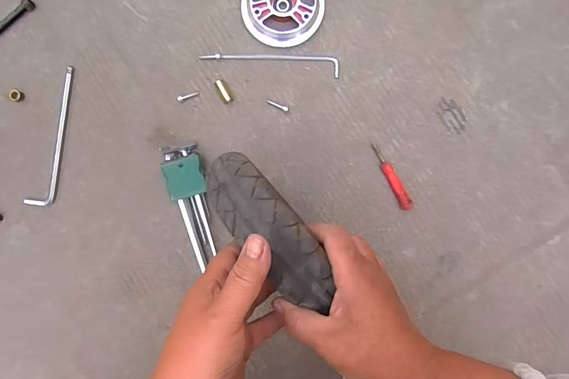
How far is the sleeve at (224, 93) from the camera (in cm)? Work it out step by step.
Edges: (217, 79), (230, 103)
True size parallel to the image plane: about 3.5 cm
Size in the image = sqrt((230 - 217)^2 + (103 - 79)^2) = 27 px
Focal length: about 370 px
Depth = focal length * true size / size in the image = 370 * 3.5 / 27 = 48.0 cm
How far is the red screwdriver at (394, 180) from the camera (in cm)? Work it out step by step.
Edges: (374, 143), (409, 210)
True size parallel to the image plane: about 9.5 cm
Size in the image = sqrt((409 - 374)^2 + (210 - 143)^2) = 76 px
Depth = focal length * true size / size in the image = 370 * 9.5 / 76 = 46.2 cm
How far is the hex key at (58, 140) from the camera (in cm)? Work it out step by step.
Edges: (75, 69), (31, 205)
True size parallel to the image plane: about 18.7 cm
Size in the image = sqrt((75 - 31)^2 + (205 - 69)^2) = 143 px
Depth = focal length * true size / size in the image = 370 * 18.7 / 143 = 48.4 cm
